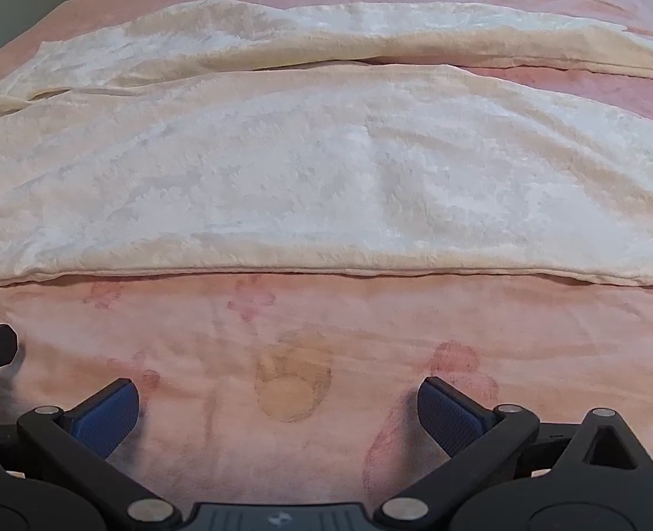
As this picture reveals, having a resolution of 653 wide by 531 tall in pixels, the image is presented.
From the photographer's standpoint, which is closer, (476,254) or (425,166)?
(476,254)

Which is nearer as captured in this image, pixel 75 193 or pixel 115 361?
pixel 115 361

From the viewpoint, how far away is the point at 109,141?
0.274m

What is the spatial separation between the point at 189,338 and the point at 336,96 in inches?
7.83

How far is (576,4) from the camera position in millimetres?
460

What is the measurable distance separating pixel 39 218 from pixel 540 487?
0.280 meters

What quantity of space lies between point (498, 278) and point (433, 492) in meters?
0.145

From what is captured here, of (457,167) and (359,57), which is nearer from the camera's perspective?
(457,167)

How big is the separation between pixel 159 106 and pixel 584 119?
317mm

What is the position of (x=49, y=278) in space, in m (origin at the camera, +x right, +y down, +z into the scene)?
(-0.148, 0.006, 0.200)

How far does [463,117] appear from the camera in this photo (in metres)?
0.268

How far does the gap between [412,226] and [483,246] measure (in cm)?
3.6

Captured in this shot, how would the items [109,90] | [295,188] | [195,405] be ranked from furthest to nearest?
[109,90]
[295,188]
[195,405]

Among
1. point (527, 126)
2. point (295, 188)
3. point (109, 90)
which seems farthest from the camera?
point (109, 90)

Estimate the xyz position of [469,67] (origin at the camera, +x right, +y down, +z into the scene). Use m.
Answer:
(0.124, -0.167, 0.328)

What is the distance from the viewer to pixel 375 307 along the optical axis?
0.605 feet

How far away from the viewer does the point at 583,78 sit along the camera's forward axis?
0.324m

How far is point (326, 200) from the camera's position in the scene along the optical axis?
0.729ft

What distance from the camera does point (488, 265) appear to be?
0.624 feet

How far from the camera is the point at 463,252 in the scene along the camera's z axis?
0.636 ft

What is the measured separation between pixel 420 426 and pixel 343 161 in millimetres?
151

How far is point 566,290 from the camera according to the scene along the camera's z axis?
0.599 feet

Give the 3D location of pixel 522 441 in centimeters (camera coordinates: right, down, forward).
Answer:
(4.1, 3.5, 7.7)
